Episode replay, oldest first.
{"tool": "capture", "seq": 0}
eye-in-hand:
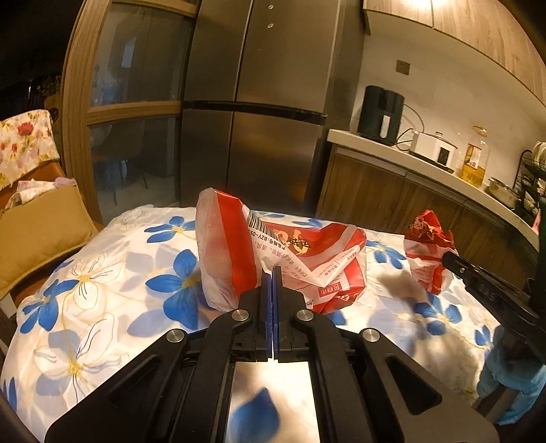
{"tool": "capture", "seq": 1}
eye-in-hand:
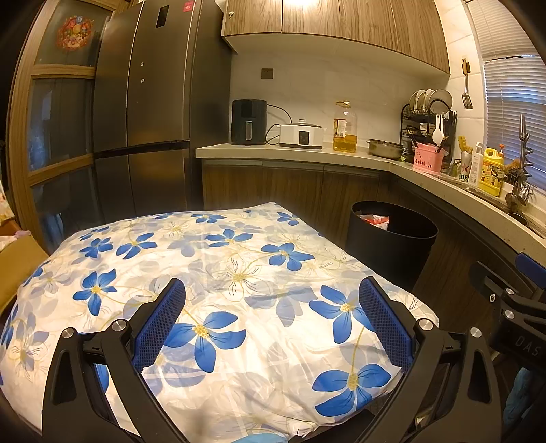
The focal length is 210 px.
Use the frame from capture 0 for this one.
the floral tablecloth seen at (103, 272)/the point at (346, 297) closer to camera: The point at (346, 297).
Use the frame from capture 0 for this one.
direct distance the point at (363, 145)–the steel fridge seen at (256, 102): 0.440 meters.
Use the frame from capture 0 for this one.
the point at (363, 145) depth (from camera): 0.710 meters.
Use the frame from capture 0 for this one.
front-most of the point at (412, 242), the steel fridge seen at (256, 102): The point at (412, 242).
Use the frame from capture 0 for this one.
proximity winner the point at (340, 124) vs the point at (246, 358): The point at (246, 358).
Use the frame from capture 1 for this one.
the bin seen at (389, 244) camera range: 0.360 meters.
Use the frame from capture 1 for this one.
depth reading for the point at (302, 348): 0.226 meters.
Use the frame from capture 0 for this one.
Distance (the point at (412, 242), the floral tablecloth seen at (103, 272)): 0.378 meters.
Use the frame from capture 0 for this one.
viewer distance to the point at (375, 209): 0.797 meters.
